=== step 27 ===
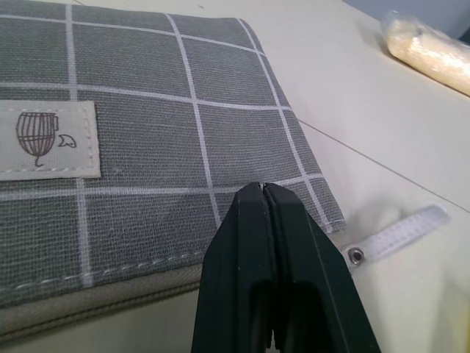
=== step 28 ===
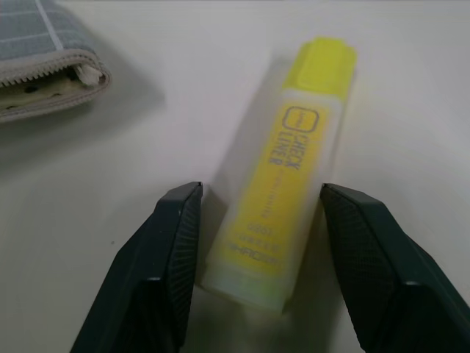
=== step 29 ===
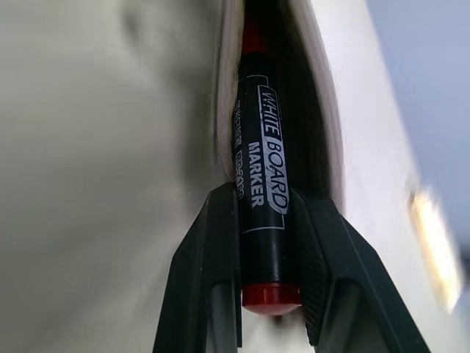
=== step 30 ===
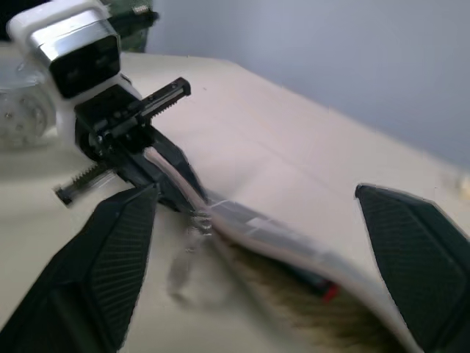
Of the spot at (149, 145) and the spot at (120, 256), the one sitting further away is the spot at (149, 145).
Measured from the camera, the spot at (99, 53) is 16 cm away.
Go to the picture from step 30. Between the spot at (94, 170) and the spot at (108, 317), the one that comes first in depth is the spot at (108, 317).
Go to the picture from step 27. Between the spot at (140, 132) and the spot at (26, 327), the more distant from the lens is the spot at (140, 132).
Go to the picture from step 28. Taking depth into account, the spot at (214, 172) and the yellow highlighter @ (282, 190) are 4 cm apart.
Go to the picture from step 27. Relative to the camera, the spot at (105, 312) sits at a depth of 8 cm.
